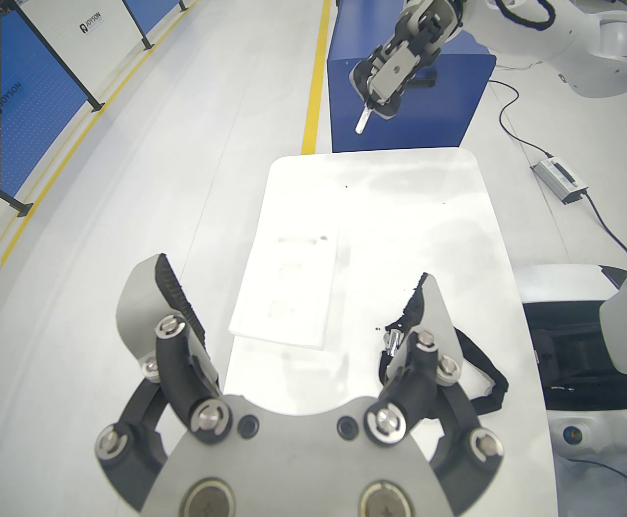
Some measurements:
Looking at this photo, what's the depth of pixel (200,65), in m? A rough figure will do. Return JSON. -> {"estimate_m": 2.5}
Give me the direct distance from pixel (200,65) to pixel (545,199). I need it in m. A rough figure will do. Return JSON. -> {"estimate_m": 3.4}
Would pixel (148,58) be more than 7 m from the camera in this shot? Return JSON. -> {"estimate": false}
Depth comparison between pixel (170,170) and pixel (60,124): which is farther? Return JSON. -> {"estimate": "pixel (60,124)"}
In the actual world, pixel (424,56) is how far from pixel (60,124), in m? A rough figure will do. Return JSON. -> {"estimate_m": 3.5}
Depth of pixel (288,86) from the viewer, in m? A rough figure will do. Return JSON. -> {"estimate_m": 2.0}
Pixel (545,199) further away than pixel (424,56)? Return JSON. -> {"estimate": true}
